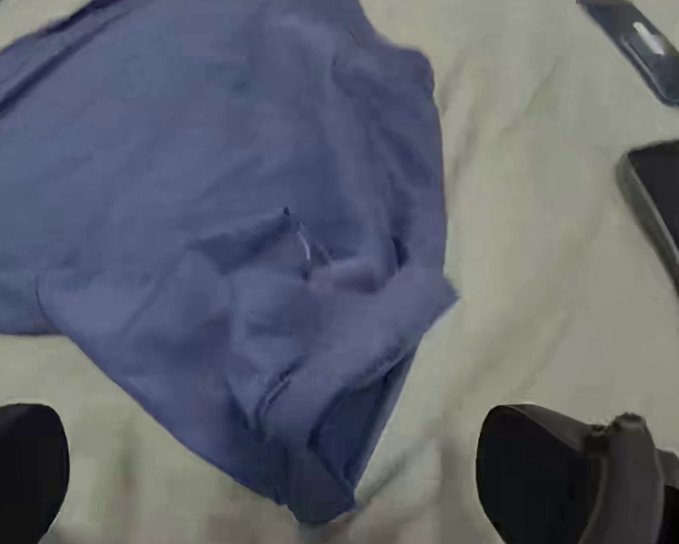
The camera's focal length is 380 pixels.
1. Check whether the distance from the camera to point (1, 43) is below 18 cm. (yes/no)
No
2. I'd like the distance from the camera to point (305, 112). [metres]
0.199 m
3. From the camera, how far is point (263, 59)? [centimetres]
22.9 cm
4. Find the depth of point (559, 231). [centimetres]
15.5 cm
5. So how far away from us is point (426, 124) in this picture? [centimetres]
18.7 cm
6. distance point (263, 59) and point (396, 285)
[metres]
0.186 m
